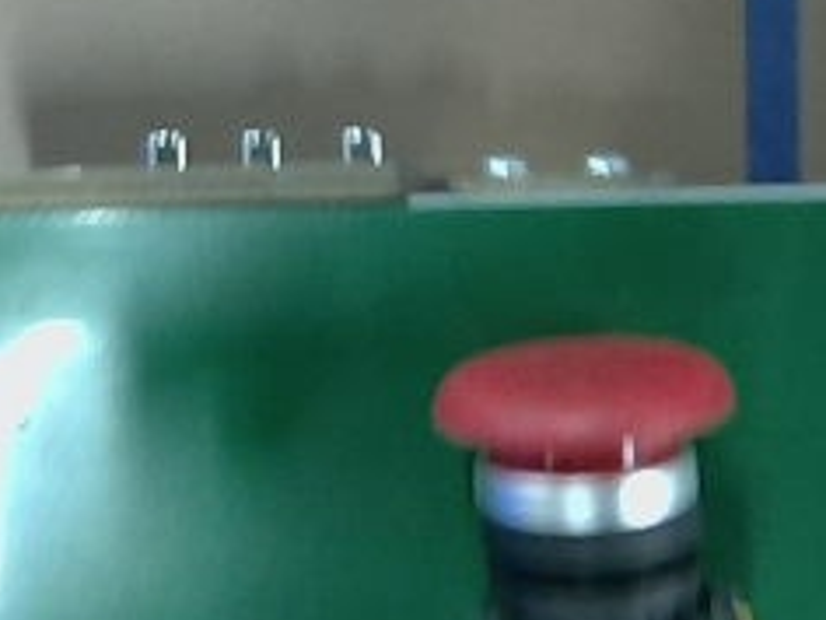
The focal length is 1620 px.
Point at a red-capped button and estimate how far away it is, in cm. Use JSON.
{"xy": [554, 404], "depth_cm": 22.9}
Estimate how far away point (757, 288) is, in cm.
23.4
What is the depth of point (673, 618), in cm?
23.1
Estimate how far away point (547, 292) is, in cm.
23.4
